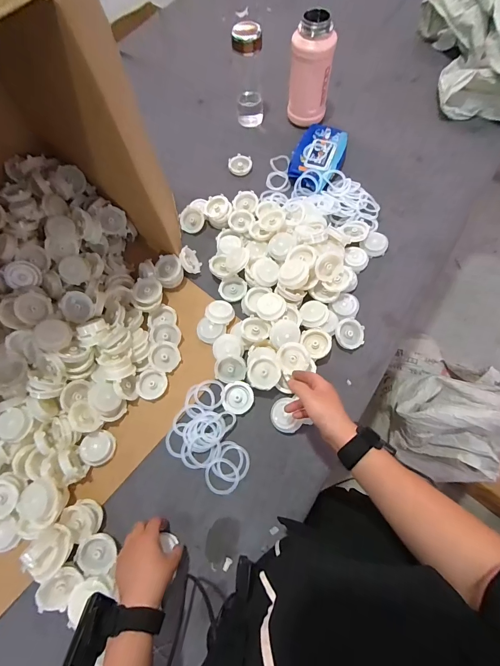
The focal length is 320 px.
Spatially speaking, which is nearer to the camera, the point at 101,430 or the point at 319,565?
the point at 319,565

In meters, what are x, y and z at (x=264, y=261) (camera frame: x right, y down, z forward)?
(0.029, -0.142, 0.627)

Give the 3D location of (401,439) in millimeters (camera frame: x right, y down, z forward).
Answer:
(386, 273, 807)

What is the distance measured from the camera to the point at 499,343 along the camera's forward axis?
1447 mm

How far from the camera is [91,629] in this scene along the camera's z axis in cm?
36.2

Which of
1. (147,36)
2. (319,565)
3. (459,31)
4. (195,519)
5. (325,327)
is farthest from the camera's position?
(147,36)

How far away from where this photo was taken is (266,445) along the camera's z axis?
0.56 m

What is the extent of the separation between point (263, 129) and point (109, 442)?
0.88 meters

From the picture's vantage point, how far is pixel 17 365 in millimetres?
561

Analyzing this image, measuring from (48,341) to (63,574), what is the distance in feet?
1.17

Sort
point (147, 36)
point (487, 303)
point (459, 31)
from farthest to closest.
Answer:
point (487, 303) > point (147, 36) > point (459, 31)

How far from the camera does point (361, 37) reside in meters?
1.19

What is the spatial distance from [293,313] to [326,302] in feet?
0.23

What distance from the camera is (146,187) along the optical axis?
0.51 meters

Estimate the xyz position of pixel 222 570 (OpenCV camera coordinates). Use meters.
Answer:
(-0.042, 0.368, 0.489)

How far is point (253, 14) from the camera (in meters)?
1.08

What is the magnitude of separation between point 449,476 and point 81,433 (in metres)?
0.94

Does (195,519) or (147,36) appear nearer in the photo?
(195,519)

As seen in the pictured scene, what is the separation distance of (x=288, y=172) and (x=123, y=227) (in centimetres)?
41.9

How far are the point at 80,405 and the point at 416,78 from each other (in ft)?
4.07

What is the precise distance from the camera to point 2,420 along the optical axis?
51.4cm

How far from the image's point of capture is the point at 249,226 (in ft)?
2.35

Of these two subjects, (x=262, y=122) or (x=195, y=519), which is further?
(x=262, y=122)
